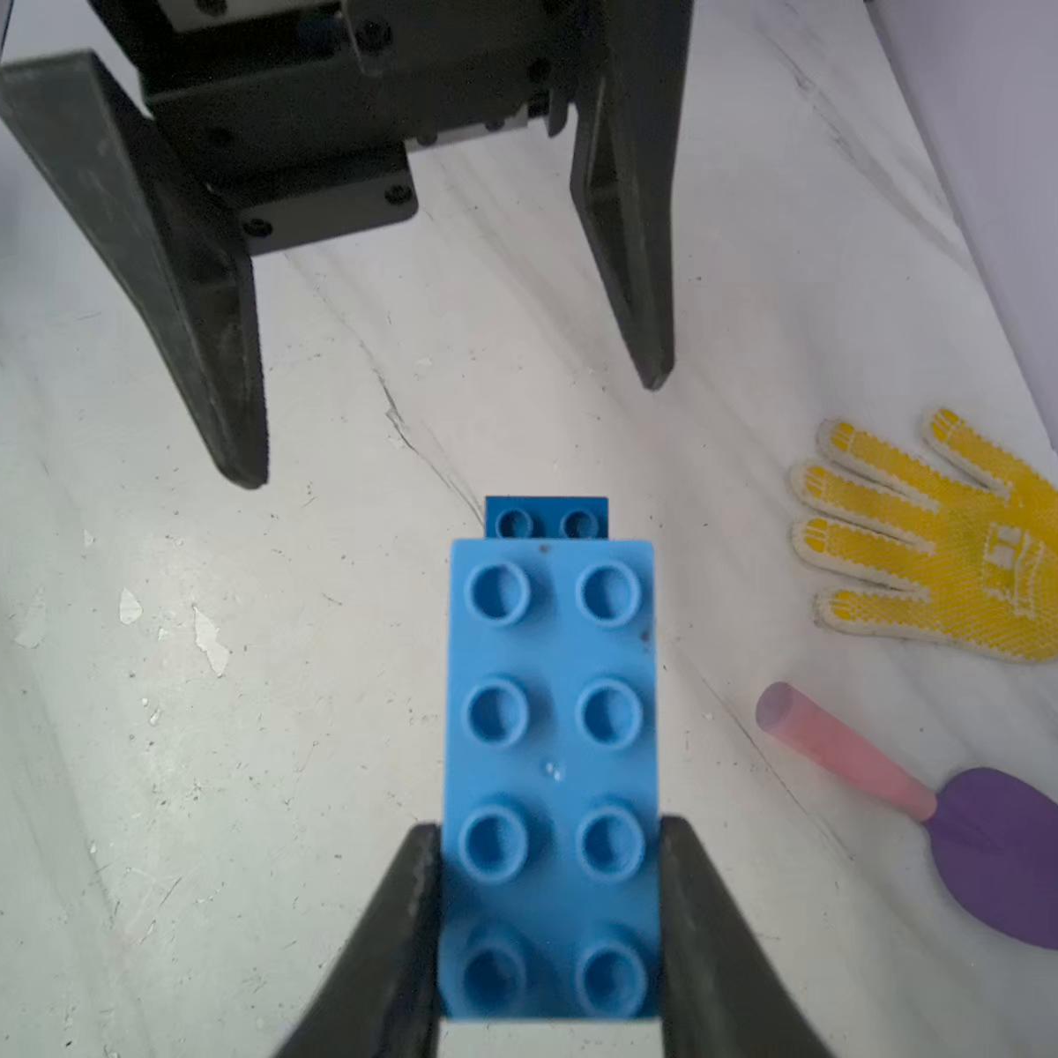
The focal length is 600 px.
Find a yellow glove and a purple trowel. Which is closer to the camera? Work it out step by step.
Yellow glove: pixel (990, 567), depth ≈ 36.3 cm
Purple trowel: pixel (1025, 868), depth ≈ 30.6 cm
Depths: 30.6 < 36.3
Answer: purple trowel
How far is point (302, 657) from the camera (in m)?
0.32
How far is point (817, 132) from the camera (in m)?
0.48
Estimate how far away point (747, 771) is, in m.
0.32
